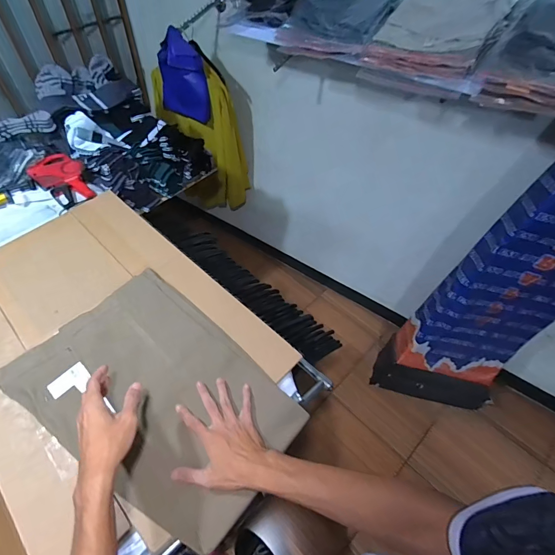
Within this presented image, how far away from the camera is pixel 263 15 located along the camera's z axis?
3.706 feet

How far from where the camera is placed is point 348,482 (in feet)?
1.530

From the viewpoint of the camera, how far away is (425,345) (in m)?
1.411

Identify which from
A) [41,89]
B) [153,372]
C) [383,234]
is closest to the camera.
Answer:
[153,372]

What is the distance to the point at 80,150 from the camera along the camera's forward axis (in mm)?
1053

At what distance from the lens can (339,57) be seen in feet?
3.278

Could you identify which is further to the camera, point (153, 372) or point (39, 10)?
point (39, 10)

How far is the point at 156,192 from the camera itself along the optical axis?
1119 millimetres

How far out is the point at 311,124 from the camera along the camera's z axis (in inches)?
62.56

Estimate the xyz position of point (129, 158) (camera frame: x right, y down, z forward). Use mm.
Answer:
(-454, -363, 1015)

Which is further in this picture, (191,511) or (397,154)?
(397,154)

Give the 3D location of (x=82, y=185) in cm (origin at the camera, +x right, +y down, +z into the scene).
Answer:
(-55.9, -26.3, 94.5)

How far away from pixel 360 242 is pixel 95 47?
180.1 centimetres

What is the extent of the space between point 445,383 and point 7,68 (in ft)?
8.448

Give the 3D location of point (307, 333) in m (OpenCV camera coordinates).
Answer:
(0.082, 0.161, 0.994)

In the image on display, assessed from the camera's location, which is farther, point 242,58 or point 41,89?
point 242,58

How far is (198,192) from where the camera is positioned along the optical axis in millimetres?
2058

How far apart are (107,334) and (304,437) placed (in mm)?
1169

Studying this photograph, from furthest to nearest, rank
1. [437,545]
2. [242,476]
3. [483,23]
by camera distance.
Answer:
[483,23], [242,476], [437,545]

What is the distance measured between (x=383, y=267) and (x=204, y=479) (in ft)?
4.483

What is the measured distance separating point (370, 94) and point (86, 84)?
1.053 m

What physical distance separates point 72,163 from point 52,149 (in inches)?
6.50

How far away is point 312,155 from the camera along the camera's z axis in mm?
1708
